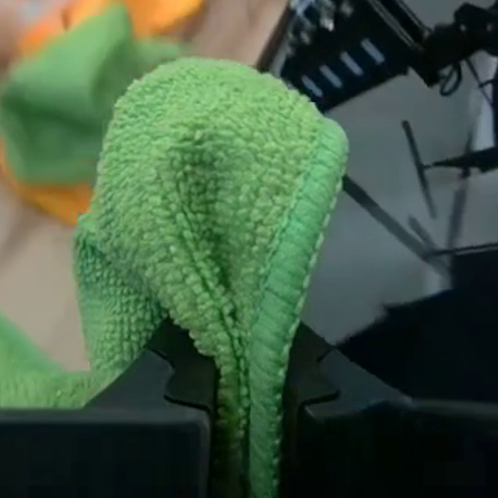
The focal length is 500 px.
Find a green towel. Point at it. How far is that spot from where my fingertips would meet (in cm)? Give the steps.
Where the fingertips would meet: pixel (226, 311), depth ≈ 11.0 cm
Green towel: pixel (61, 88), depth ≈ 35.7 cm
Ahead = object depth - fingertip depth = 35.7 - 11.0 = 24.7 cm
Right of the fingertips ≈ -9.5 cm
Down from the fingertips ≈ -11.6 cm
Distance = √(ahead² + right² + down²) = √(24.7² + (-9.5)² + (-11.6)²) = 28.9 cm
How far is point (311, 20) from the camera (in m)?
0.785
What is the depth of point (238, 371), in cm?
8.0
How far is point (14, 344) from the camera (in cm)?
40.5
